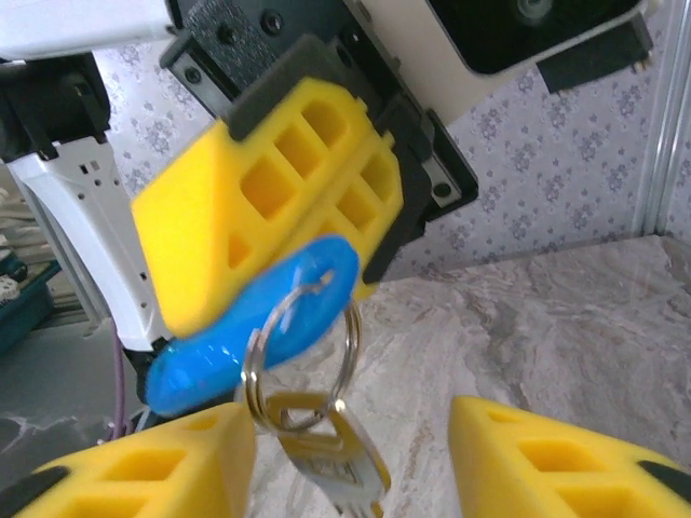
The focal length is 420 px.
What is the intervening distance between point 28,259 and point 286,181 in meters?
0.992

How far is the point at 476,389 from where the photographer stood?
1.608 feet

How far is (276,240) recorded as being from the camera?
8.4 cm

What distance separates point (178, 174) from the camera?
0.272 feet

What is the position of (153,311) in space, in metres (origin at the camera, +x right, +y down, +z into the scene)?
(-0.185, 0.050, 0.403)

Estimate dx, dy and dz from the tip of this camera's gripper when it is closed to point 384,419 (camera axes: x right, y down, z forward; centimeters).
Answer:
(4.1, 14.4, 37.8)

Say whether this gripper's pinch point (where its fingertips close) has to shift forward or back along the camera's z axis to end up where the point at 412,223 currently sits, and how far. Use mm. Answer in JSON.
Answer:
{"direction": "forward", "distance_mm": 19}

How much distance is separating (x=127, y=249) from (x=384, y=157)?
13.75 inches

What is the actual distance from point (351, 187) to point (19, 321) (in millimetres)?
845

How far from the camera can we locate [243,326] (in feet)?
0.228

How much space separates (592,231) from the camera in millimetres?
789

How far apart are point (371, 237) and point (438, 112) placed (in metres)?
0.063

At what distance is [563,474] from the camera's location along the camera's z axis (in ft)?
0.197

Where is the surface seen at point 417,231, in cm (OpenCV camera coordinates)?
(2.6, -1.0, 15.6)

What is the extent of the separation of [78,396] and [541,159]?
807 mm

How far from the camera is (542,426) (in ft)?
0.243

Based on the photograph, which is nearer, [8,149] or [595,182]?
[8,149]

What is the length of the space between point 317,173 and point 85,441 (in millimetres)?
571

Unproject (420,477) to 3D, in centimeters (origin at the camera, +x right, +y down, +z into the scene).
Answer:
(7.1, 21.0, 40.3)

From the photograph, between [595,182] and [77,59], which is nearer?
[77,59]

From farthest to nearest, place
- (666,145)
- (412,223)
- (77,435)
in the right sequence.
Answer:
(666,145), (77,435), (412,223)

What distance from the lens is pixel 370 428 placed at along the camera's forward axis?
46.4 cm

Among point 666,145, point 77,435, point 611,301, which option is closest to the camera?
point 77,435

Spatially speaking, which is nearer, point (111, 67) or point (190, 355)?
point (190, 355)

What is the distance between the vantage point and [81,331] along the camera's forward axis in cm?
73.2

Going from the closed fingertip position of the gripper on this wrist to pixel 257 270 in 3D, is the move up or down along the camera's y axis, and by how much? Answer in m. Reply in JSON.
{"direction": "up", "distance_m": 0.033}

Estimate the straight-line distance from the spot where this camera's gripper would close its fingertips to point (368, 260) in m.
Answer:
0.036
